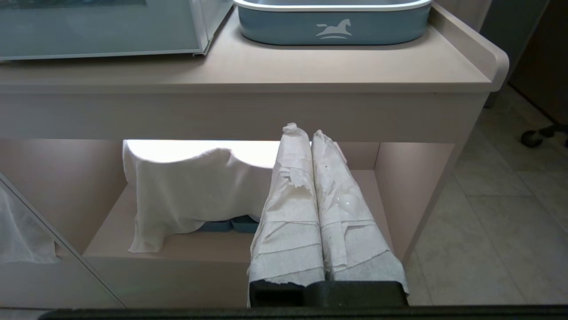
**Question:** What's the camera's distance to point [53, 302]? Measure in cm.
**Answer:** 98.0

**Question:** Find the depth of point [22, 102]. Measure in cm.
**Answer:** 42.4

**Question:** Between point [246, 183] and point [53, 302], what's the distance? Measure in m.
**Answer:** 0.891

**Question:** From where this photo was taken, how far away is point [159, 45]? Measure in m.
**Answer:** 0.415

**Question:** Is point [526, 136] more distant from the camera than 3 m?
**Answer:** No

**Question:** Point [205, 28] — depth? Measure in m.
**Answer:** 0.425

